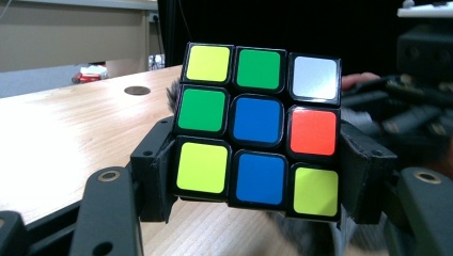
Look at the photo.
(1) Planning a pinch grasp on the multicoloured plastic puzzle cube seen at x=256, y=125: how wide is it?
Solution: Approx. 63 millimeters
